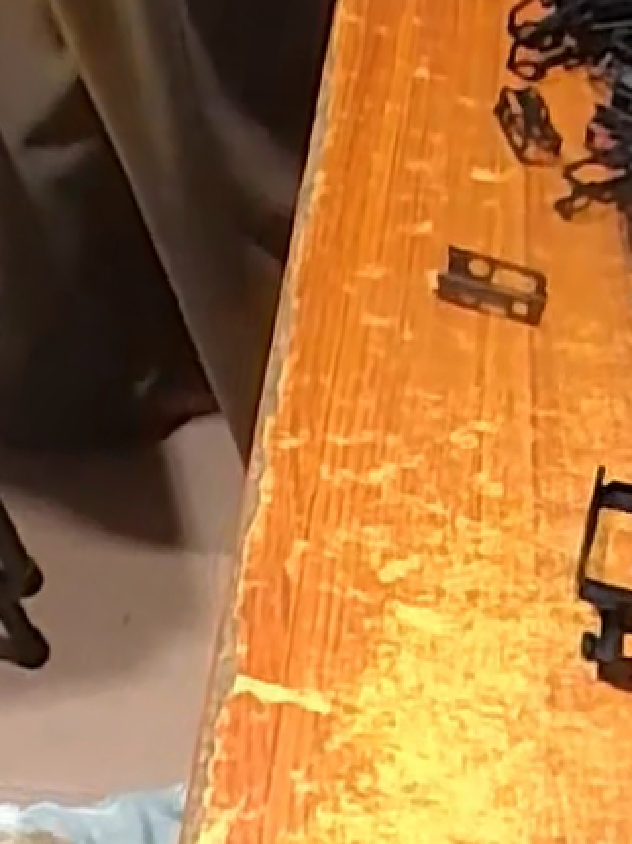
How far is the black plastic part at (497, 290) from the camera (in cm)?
48.8
